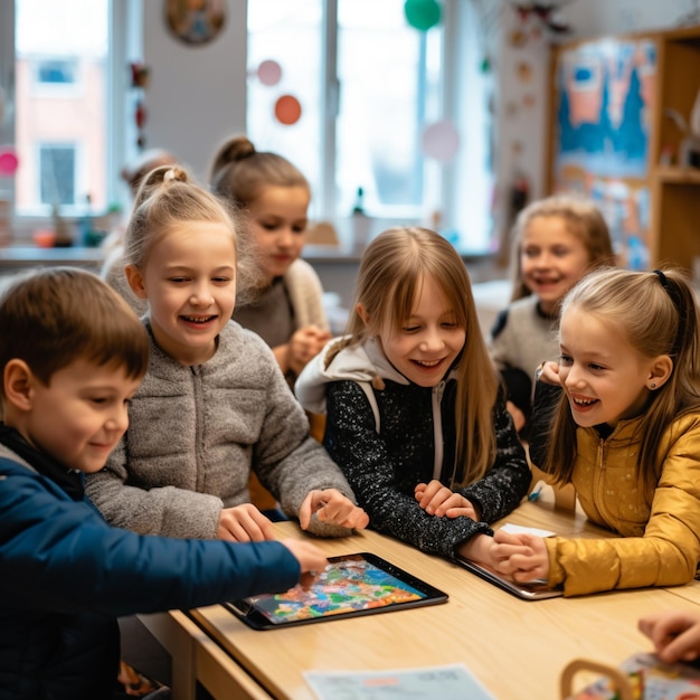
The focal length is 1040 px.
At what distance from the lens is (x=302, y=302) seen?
240 cm

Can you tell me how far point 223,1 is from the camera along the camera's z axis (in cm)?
402

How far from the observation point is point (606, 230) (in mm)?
2561

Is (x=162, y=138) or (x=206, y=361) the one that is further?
(x=162, y=138)

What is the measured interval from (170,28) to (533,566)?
3.14 meters

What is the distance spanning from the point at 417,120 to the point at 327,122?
504 millimetres

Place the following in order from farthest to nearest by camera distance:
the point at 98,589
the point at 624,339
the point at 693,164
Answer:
the point at 693,164 → the point at 624,339 → the point at 98,589

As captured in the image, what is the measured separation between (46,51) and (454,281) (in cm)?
288

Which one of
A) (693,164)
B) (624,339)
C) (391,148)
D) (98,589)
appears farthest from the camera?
(391,148)

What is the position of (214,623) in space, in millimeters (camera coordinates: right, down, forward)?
(-162, 326, 1239)

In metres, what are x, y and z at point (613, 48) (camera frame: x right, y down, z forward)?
(1.08, -1.23, 4.25)

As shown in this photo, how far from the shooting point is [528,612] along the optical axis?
50.6 inches

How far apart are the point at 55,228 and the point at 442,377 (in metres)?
2.63

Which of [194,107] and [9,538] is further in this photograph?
[194,107]

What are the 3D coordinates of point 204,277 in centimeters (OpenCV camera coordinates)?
(-22, -11, 158)

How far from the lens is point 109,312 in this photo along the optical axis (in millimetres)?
1203

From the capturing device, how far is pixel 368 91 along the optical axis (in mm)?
4664

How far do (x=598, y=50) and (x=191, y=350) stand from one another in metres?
3.26

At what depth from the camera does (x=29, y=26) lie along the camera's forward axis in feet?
12.9

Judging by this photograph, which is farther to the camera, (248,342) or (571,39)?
(571,39)

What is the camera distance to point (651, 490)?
152 cm

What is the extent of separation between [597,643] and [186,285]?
2.58ft

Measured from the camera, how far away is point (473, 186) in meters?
4.82
